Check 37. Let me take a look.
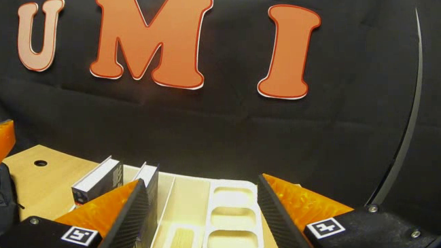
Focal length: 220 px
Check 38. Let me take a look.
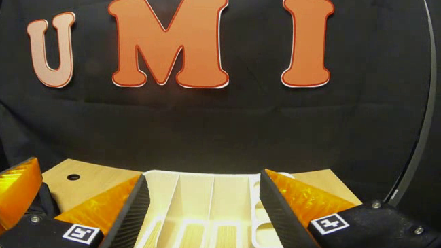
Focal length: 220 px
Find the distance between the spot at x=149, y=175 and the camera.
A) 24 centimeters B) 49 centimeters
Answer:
B) 49 centimeters
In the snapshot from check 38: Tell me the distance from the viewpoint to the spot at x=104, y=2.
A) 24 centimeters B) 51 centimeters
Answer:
B) 51 centimeters
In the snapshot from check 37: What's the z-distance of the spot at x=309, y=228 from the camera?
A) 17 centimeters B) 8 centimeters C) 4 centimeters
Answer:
B) 8 centimeters
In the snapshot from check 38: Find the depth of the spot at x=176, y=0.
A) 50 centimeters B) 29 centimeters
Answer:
A) 50 centimeters
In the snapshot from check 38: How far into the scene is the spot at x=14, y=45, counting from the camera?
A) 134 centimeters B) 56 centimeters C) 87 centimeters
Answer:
B) 56 centimeters
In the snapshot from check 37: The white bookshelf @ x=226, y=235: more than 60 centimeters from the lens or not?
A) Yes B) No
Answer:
B) No
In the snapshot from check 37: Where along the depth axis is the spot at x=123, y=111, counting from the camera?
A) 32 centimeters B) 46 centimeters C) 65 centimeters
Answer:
C) 65 centimeters
